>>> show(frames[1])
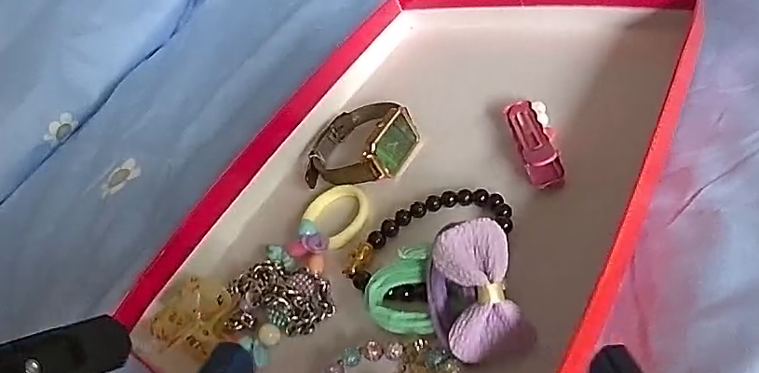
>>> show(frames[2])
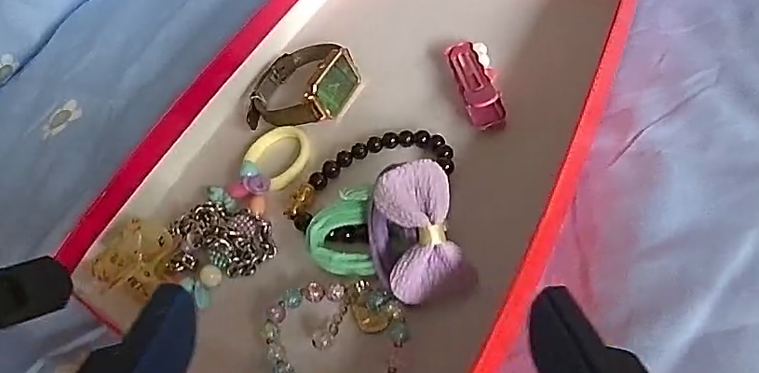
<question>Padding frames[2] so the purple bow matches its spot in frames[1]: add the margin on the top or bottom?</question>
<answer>top</answer>
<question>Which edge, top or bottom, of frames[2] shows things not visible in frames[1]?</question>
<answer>bottom</answer>
